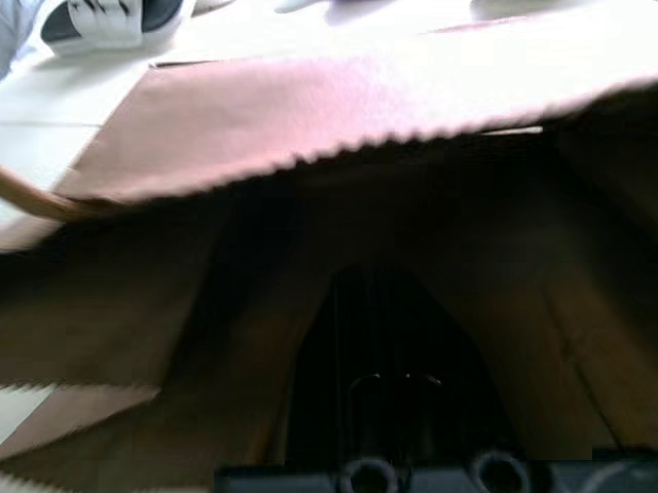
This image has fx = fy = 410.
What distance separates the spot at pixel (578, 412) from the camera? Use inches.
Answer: roughly 3.1 inches
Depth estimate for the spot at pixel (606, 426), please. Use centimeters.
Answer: roughly 7.5 centimeters
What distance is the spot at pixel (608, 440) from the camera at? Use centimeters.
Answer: roughly 7.2 centimeters
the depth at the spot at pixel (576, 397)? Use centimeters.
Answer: roughly 8.2 centimeters
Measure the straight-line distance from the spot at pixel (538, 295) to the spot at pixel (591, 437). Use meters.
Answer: roughly 0.035 meters
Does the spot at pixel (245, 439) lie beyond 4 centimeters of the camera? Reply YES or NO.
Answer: YES
